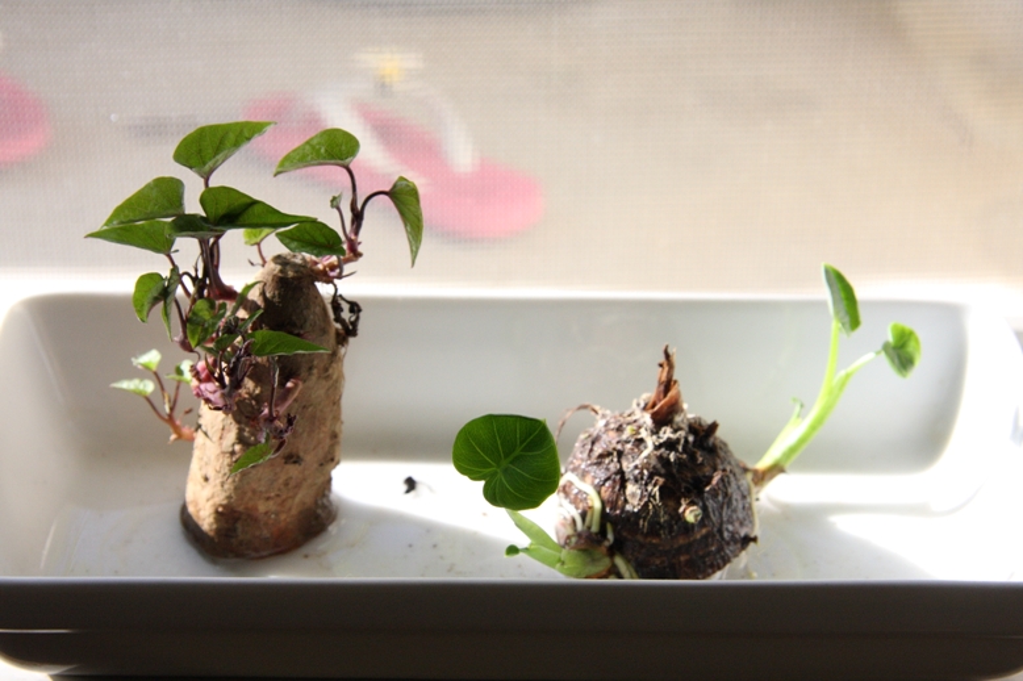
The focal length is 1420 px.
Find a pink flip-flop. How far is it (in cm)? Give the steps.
Position in the image: (416, 159)
Edge pixels: (247, 107), (539, 217)
Span in pixels = √((539 - 247)² + (217 - 107)²) = 312 px
Real span ≈ 23.0 cm
Distance = focal length × real span / span in pixels = 1420 × 23.0 / 312 = 104.7 cm
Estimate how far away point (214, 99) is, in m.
0.986
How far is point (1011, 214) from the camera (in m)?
1.070
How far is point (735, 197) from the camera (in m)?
1.060
